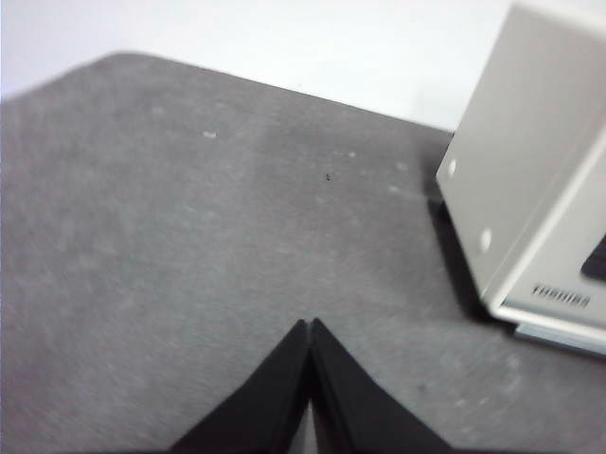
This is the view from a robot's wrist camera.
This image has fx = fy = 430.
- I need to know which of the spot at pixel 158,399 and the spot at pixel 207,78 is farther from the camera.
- the spot at pixel 207,78
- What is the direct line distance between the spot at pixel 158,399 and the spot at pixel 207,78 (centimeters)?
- 53 cm
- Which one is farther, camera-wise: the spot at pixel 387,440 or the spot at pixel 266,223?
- the spot at pixel 266,223
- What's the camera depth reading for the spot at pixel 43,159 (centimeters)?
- 36 cm
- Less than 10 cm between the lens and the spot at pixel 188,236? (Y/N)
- N
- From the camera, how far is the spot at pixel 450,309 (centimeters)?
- 34 cm
